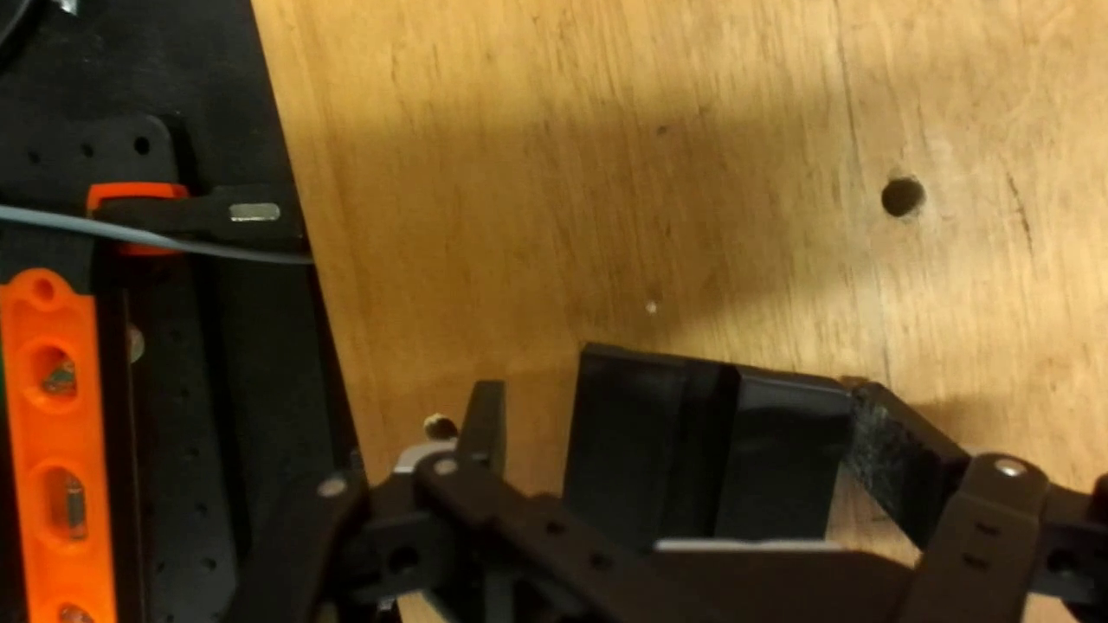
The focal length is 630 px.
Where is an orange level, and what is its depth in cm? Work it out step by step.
Pixel: (56, 450)
Edges: (11, 450), (104, 443)
Size in pixels = √((104 − 11)² + (450 − 443)²) = 93 px
Physical size ≈ 3.8 cm
Depth = focal length × physical size / size in pixels = 630 × 3.8 / 93 = 25.7 cm
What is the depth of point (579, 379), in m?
0.156
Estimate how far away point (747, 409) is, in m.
0.150
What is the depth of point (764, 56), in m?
0.151
